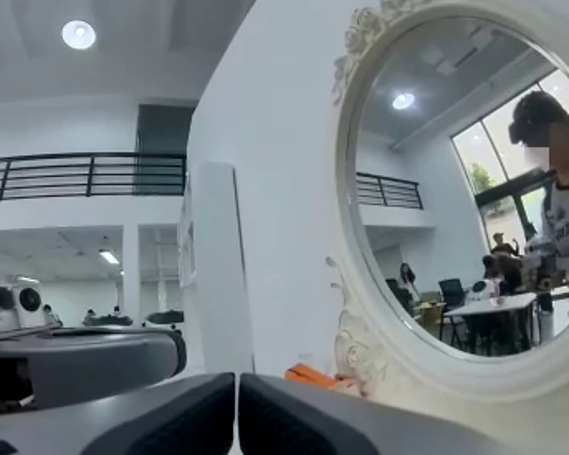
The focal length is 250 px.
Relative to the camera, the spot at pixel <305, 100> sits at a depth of 0.706 meters.
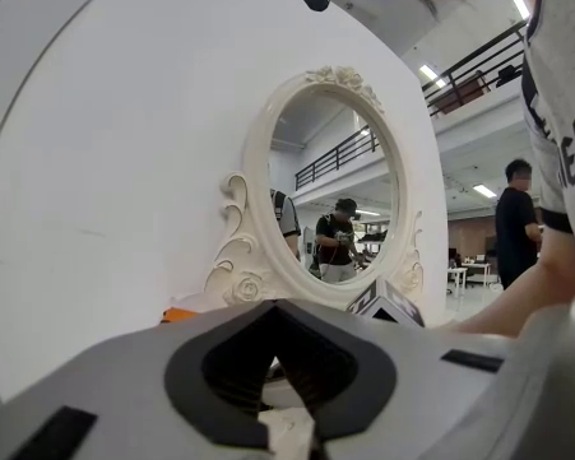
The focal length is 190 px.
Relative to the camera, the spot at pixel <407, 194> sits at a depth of 0.566 meters.
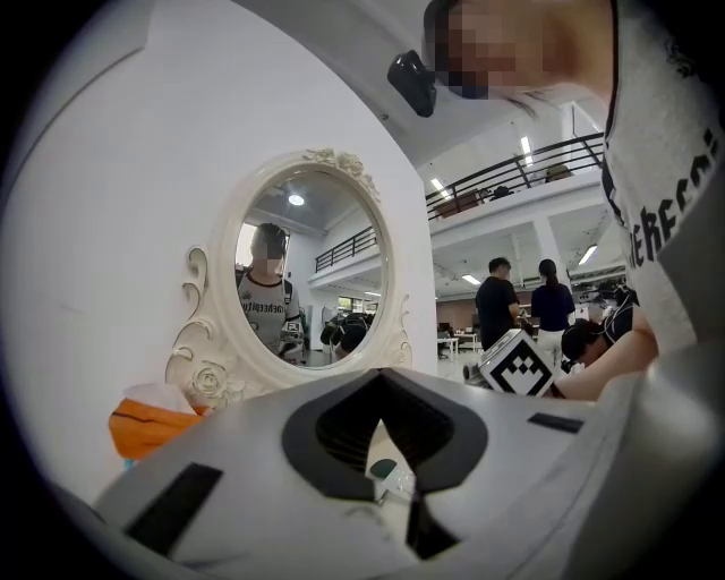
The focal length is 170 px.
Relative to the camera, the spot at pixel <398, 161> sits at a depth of 0.828 meters.
